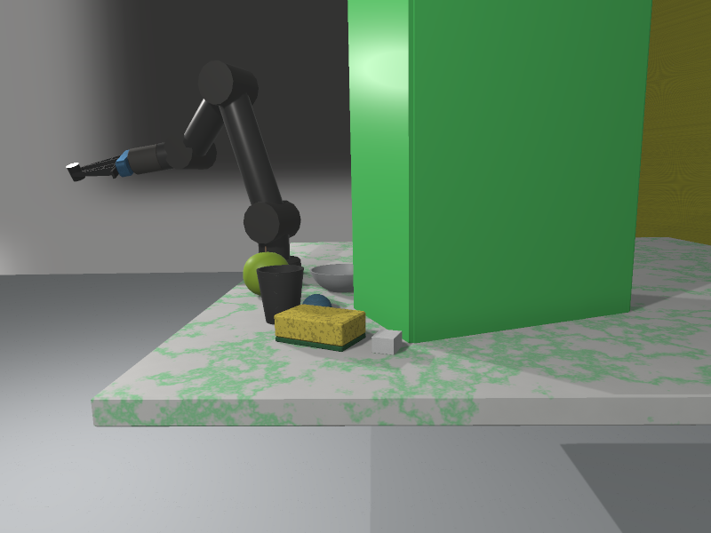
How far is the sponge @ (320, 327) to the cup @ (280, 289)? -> 119 mm
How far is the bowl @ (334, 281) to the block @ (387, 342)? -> 311 mm
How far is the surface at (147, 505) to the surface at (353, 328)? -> 1260 mm
